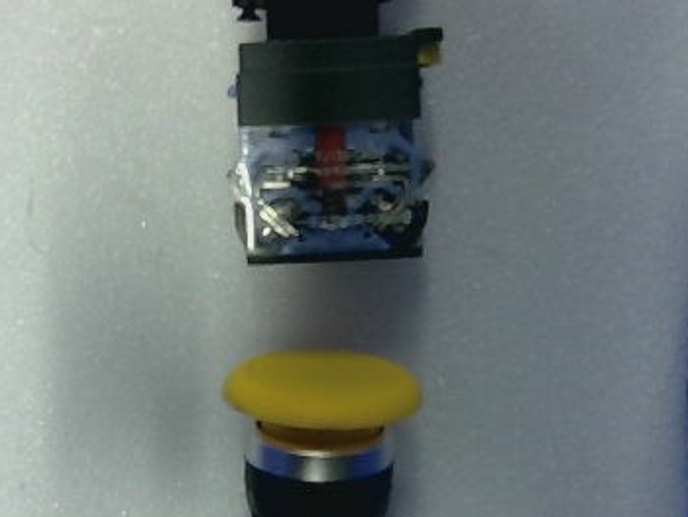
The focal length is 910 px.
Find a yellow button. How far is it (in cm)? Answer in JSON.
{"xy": [299, 388], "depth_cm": 17.3}
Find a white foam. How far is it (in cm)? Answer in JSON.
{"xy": [91, 301], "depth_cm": 19.5}
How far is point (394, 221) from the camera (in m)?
0.164
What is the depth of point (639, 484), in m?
0.201
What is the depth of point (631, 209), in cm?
19.2
